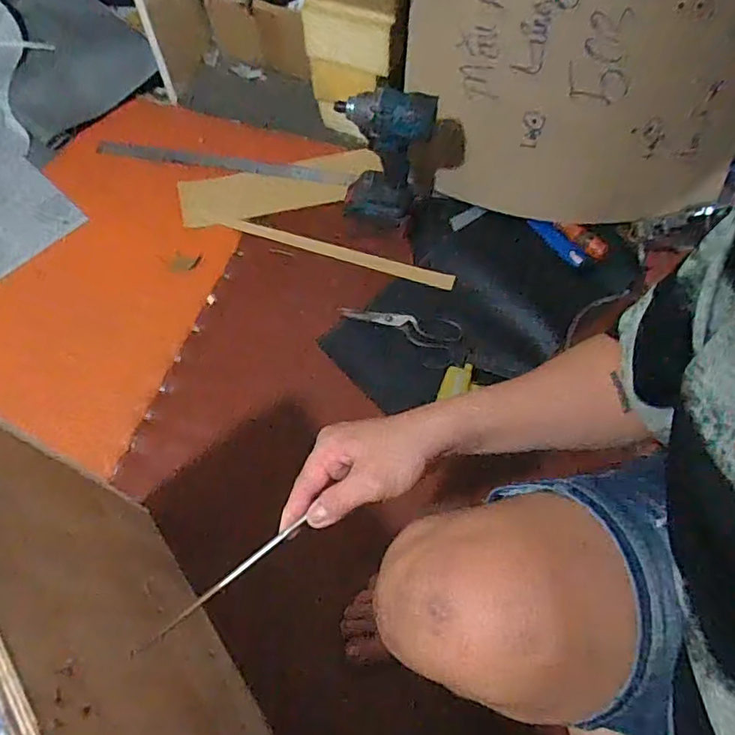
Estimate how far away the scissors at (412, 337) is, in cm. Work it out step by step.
Opposite edges: (342, 308), (465, 360)
Actual size parallel to the image plane ≈ 21.2 cm
Size in pixels = √((465 - 342)² + (360 - 308)²) = 134 px
Focal length ≈ 560 px
Distance from the camera = focal length × actual size / size in pixels = 560 × 21.2 / 134 = 88.6 cm
